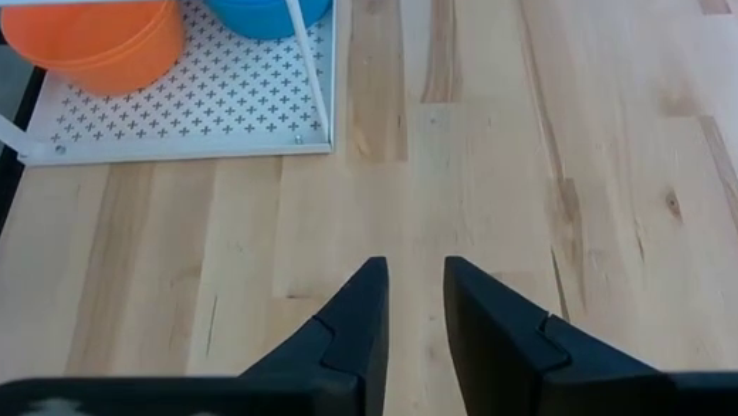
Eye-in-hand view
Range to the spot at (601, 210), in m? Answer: 0.295 m.
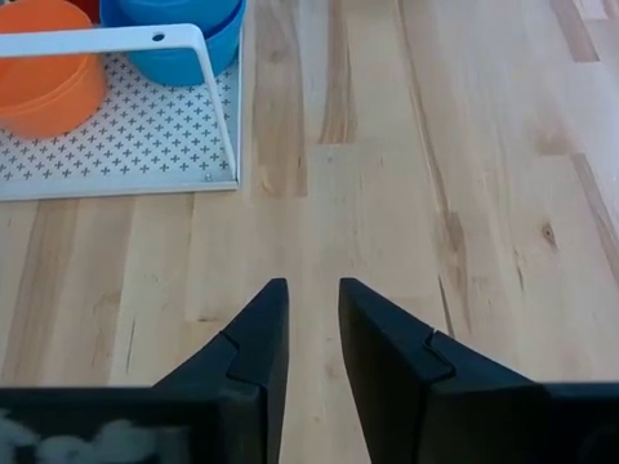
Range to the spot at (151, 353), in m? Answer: 0.269 m.
